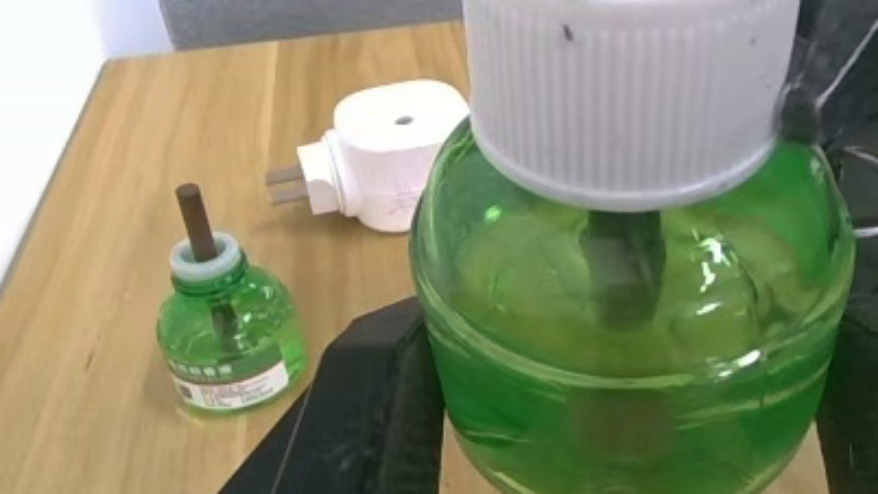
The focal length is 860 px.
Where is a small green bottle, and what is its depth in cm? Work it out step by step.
Position in the image: (232, 339)
Endpoints: (180, 188), (253, 405)
Apparent size = sqrt((253 - 180)**2 + (405 - 188)**2) = 229 px
Real size ~ 7.3 cm
Distance from the camera = focal length * real size / apparent size = 860 * 7.3 / 229 = 27.4 cm
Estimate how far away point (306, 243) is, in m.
0.350
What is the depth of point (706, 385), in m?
0.070
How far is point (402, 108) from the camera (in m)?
0.354
